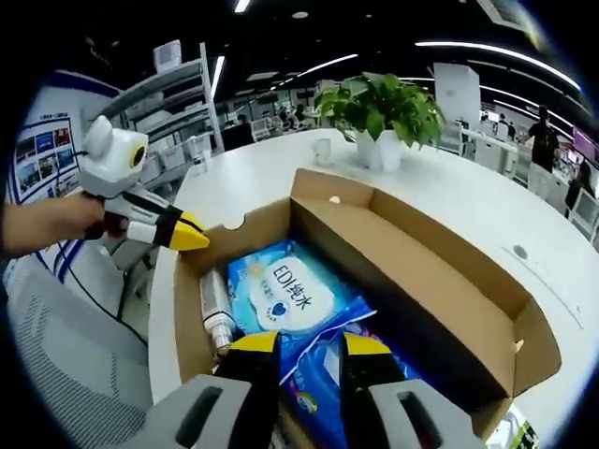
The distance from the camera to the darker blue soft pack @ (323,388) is 0.10 metres.
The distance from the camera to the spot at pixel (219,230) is 0.21 metres.
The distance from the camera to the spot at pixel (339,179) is 0.27 metres.
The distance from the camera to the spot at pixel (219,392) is 0.05 metres.
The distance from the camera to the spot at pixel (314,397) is 0.09 metres.
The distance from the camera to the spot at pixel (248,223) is 0.23 metres.
